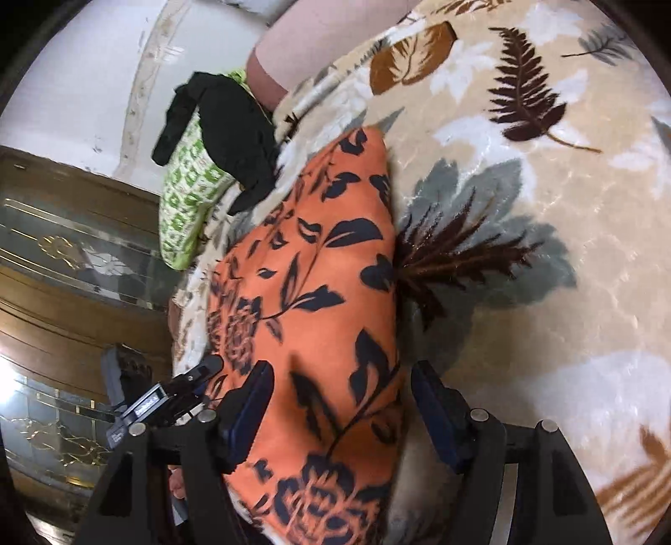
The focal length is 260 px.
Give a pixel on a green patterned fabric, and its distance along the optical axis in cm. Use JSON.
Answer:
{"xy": [188, 201], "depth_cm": 49.2}

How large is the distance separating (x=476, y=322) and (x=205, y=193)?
56.9 centimetres

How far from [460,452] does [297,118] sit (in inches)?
19.03

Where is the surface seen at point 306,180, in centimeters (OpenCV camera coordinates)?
(-2.6, -8.7, 18.1)

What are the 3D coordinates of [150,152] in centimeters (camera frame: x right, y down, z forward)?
(-86.3, -64.8, 79.6)

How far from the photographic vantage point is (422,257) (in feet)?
0.50

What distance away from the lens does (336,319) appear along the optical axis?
0.12 metres

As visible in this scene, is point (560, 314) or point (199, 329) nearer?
point (560, 314)

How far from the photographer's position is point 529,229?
0.345 ft

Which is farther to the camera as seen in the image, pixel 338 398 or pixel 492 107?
pixel 492 107

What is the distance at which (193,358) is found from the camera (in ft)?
1.49

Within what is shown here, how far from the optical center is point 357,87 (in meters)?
0.26

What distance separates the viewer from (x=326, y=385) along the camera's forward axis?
115mm

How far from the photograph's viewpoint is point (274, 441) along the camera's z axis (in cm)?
12.3

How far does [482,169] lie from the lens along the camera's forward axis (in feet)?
0.43

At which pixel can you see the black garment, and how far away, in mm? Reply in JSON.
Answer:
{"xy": [227, 138], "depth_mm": 394}

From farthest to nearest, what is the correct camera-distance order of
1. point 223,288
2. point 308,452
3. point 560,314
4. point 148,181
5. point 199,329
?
point 148,181, point 199,329, point 223,288, point 308,452, point 560,314

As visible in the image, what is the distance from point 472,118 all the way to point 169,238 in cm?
69.5

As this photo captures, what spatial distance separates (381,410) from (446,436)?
44 millimetres
